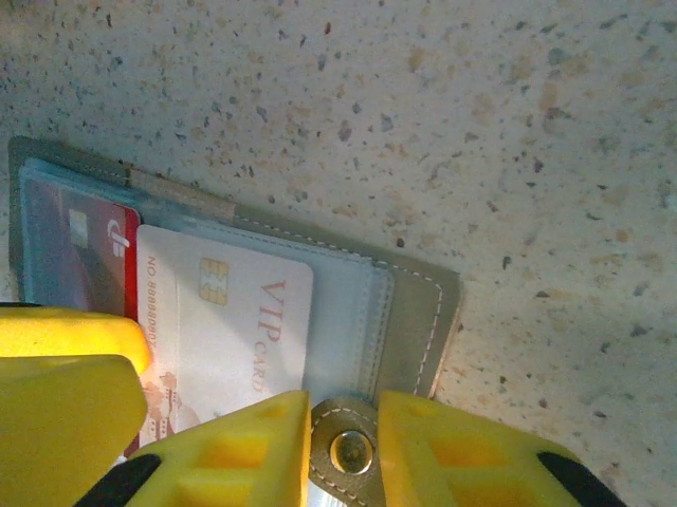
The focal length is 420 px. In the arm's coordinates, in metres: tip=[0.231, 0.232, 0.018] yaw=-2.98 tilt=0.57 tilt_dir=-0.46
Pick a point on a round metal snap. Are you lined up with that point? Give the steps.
Round metal snap: at (349, 452)
Going straight down, the gripper lands at: (348, 408)
Error right in the picture ≈ 0.000 m
Error up in the picture ≈ -0.010 m
Picture right, in the arm's axes = (cos(yaw), sin(yaw)) = (cos(-2.98), sin(-2.98)) = (-0.987, -0.161)
Picture up, in the arm's axes = (-sin(yaw), cos(yaw)) = (0.161, -0.987)
Move = error right × picture right + error up × picture up = 0.000 × (-0.987, -0.161) + (-0.010) × (0.161, -0.987) = (-0.002, 0.010) m
Target = tip + move = (0.231, 0.232) + (-0.002, 0.010) = (0.229, 0.242) m
Distance to move = √((-0.002)² + 0.010²) = 0.010 m
Lined up (within 0.02 m)? 0.010 < 0.02, so yes
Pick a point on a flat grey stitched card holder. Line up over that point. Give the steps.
Flat grey stitched card holder: at (418, 306)
Going straight down, the gripper lands at: (348, 408)
Error right in the picture ≈ 0.013 m
Error up in the picture ≈ 0.024 m
Picture right, in the arm's axes = (cos(yaw), sin(yaw)) = (cos(-2.98), sin(-2.98)) = (-0.987, -0.161)
Picture up, in the arm's axes = (-sin(yaw), cos(yaw)) = (0.161, -0.987)
Move = error right × picture right + error up × picture up = 0.013 × (-0.987, -0.161) + 0.024 × (0.161, -0.987) = (-0.009, -0.026) m
Target = tip + move = (0.231, 0.232) + (-0.009, -0.026) = (0.222, 0.206) m
Distance to move = √((-0.009)² + (-0.026)²) = 0.028 m
Lined up before moving (within 0.02 m)? 0.028 ≥ 0.02, so no
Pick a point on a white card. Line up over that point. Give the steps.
White card: at (238, 317)
Going straight down, the gripper lands at: (348, 408)
Error right in the picture ≈ -0.031 m
Error up in the picture ≈ 0.018 m
Picture right, in the arm's axes = (cos(yaw), sin(yaw)) = (cos(-2.98), sin(-2.98)) = (-0.987, -0.161)
Picture up, in the arm's axes = (-sin(yaw), cos(yaw)) = (0.161, -0.987)
Move = error right × picture right + error up × picture up = -0.031 × (-0.987, -0.161) + 0.018 × (0.161, -0.987) = (0.033, -0.013) m
Target = tip + move = (0.231, 0.232) + (0.033, -0.013) = (0.264, 0.219) m
Distance to move = √(0.033² + (-0.013)²) = 0.035 m
Lined up before moving (within 0.02 m)? 0.035 ≥ 0.02, so no
